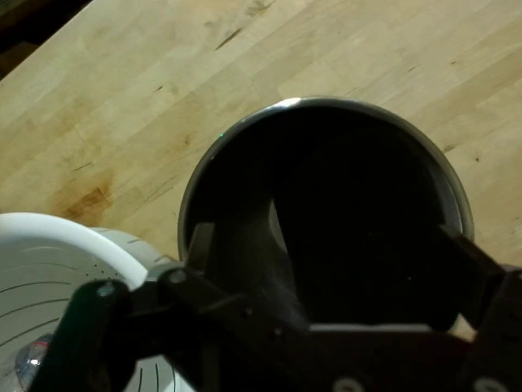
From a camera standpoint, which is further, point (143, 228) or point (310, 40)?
point (143, 228)

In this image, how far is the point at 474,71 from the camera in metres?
0.374

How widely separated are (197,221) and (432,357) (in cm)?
25.1

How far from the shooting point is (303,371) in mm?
73

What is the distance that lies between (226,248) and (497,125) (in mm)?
274

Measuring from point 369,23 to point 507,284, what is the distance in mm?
328

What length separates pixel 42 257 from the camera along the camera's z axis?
15.81 inches

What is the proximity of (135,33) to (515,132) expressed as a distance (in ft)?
1.256

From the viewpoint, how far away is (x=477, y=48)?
37.1 centimetres

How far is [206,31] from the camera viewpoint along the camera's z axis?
40.5 cm

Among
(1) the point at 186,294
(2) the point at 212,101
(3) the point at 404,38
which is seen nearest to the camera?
(1) the point at 186,294

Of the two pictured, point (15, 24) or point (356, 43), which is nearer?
point (356, 43)

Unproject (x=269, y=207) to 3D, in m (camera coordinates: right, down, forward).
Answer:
(0.008, 0.012, 0.398)

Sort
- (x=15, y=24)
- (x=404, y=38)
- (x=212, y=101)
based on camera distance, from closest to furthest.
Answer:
(x=404, y=38), (x=212, y=101), (x=15, y=24)

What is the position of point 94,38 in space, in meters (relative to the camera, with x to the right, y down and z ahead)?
(-0.178, -0.169, 0.422)

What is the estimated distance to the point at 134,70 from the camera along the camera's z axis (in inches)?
16.54

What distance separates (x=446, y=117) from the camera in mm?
382

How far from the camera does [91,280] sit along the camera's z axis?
0.449m

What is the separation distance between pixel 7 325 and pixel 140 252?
0.186 meters

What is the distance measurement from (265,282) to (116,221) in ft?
0.608

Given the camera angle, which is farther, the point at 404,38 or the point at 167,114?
the point at 167,114

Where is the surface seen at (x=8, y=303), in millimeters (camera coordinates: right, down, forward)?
(-258, 111, 398)

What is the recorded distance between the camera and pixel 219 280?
0.344 metres
